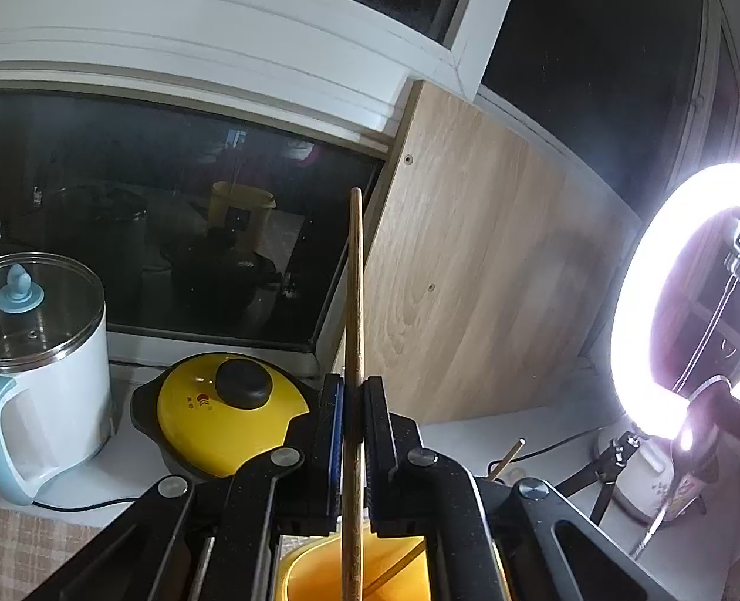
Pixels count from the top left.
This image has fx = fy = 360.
**Is distance camera to pixel [298, 324] smaller than 100cm?**
yes

**Is distance camera to pixel [234, 316] smaller than 70cm?**
yes

**Is distance camera to the upright chopstick located at [355, 334] smaller than 20cm?**
yes

**Is distance camera to pixel [256, 241] smaller than 75cm?**
yes

**Is distance camera to pixel [418, 570] smaller than 10cm?**
no

